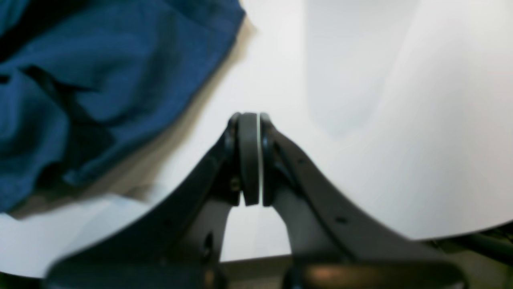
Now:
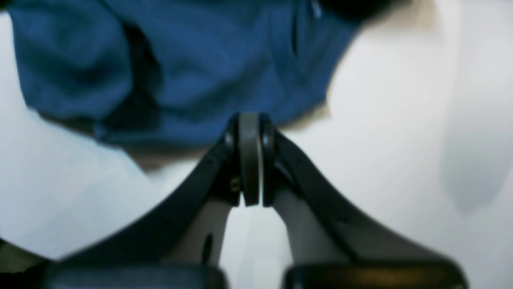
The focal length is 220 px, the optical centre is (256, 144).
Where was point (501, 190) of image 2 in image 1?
[378, 118]
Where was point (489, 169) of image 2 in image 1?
[363, 100]
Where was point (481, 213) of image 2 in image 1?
[364, 144]
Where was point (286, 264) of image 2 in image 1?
hidden
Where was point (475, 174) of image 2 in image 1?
[351, 107]
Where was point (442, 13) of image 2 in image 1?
out of view
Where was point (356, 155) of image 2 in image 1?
[229, 113]
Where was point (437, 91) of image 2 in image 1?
[297, 33]
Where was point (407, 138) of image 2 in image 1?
[277, 85]
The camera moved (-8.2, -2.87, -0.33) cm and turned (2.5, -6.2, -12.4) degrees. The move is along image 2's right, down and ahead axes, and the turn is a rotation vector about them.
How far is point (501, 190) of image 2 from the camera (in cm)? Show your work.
In image 1: (378, 118)
Lens distortion: small
With the camera's turn undone = (378, 118) rotated by (-2.5, 6.2, 12.4) degrees = (413, 157)
Parallax in x = 413 − 501 = -88 px
Pixels from centre = 413 − 256 = 157 px
Depth = (focal length × move right − pixels from centre × move ahead) ÷ parallax = (220 × (-8.2) − 157 × (-0.33)) ÷ (-88) = (-1804 − (-51.81)) ÷ (-88) = -1752.19 ÷ (-88) = 19.9 cm
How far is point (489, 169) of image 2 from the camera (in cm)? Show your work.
In image 1: (363, 100)
Lens distortion: small
With the camera's turn undone = (363, 100) rotated by (-2.5, 6.2, 12.4) degrees = (400, 135)
Parallax in x = 400 − 489 = -89 px
Pixels from centre = 400 − 256 = 144 px
Depth = (focal length × move right − pixels from centre × move ahead) ÷ parallax = (220 × (-8.2) − 144 × (-0.33)) ÷ (-89) = (-1804 − (-47.52)) ÷ (-89) = -1756.48 ÷ (-89) = 19.7 cm
